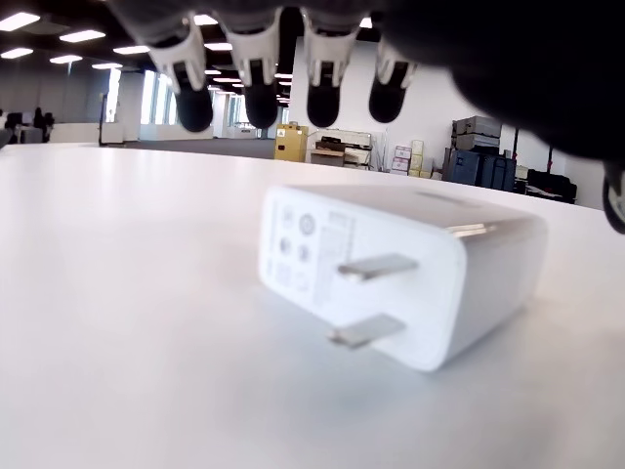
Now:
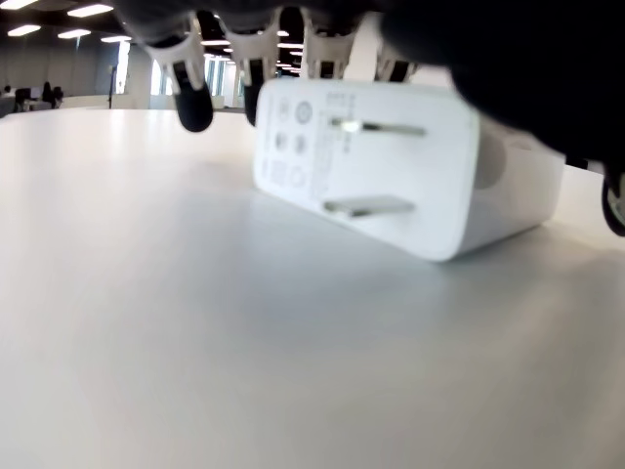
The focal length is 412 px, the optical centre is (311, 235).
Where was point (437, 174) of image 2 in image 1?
[428, 303]
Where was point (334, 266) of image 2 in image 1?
[337, 379]
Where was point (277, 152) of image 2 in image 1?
[282, 256]
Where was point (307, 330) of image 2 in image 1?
[320, 447]
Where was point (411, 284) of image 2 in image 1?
[402, 395]
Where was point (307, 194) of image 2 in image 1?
[310, 299]
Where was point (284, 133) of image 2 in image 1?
[288, 240]
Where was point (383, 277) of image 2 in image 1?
[378, 390]
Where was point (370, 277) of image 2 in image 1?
[368, 389]
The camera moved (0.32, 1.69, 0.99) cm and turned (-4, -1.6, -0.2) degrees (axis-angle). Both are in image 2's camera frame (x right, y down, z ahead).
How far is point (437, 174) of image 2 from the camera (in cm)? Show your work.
Same point in image 1: (428, 303)
Lens distortion: too large to triangulate
Depth ≈ 6.1 cm
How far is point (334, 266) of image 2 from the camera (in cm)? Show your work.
Same point in image 1: (337, 379)
Lens distortion: too large to triangulate
Depth ≈ 6.5 cm
